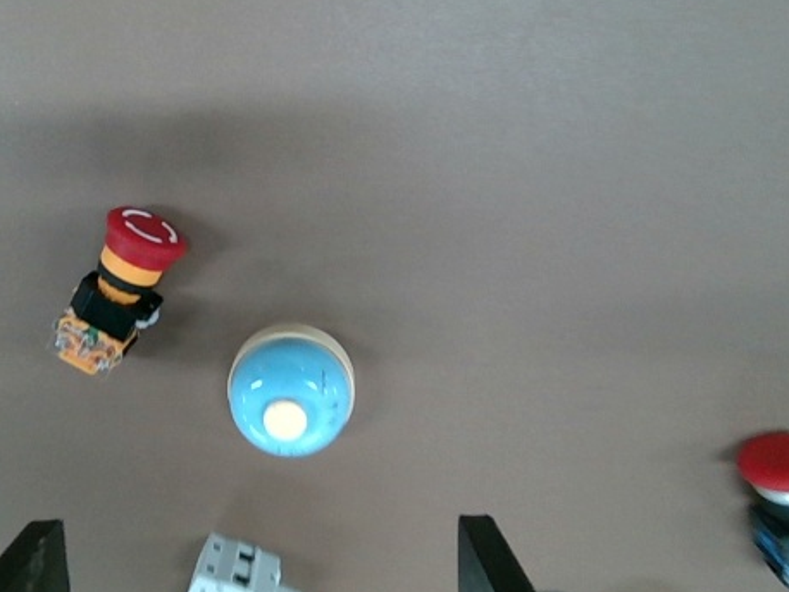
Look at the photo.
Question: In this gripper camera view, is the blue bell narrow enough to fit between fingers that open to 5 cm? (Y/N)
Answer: N.

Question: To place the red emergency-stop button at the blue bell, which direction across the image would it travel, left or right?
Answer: Right.

